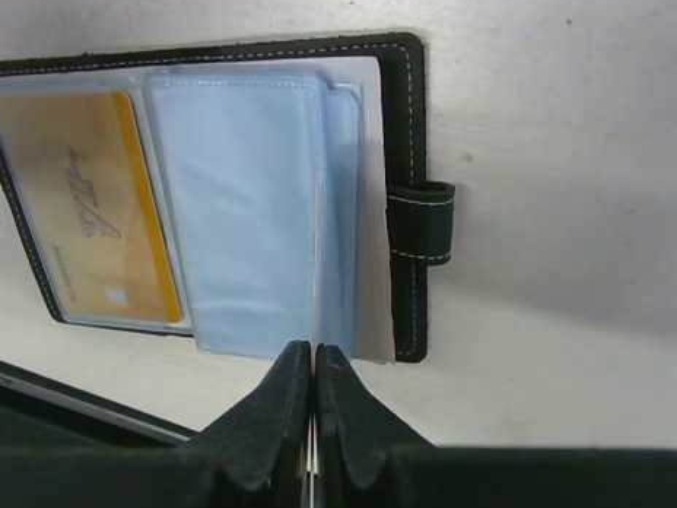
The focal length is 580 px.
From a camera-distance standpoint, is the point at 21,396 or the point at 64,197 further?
the point at 21,396

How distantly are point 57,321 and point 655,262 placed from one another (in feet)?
0.743

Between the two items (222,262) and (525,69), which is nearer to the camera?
(525,69)

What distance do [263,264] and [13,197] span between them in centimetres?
10.3

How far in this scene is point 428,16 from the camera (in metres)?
0.152

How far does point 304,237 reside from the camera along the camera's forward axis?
174 millimetres

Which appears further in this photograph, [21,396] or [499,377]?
[21,396]

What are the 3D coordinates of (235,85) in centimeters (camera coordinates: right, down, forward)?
(-2.9, -4.7, 16.1)

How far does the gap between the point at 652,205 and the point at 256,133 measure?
0.110 metres

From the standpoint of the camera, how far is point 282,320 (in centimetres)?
19.1

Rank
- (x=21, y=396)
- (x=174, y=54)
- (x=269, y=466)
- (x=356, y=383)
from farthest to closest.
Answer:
(x=21, y=396) → (x=174, y=54) → (x=356, y=383) → (x=269, y=466)

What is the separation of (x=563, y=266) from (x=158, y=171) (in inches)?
5.06

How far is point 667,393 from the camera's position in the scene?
0.177 meters

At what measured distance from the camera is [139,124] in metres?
0.181

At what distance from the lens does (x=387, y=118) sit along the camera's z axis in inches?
6.22

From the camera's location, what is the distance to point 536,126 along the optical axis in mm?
156

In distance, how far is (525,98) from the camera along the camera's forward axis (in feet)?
0.503

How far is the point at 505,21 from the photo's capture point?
0.482ft

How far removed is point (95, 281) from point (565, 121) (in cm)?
17.2

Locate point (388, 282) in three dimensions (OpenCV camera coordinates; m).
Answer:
(0.016, 0.009, 0.183)

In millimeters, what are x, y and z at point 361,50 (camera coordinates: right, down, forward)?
(6, -54, 156)

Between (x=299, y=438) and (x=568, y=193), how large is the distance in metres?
0.106

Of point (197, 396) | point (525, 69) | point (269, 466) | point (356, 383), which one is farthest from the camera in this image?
point (197, 396)
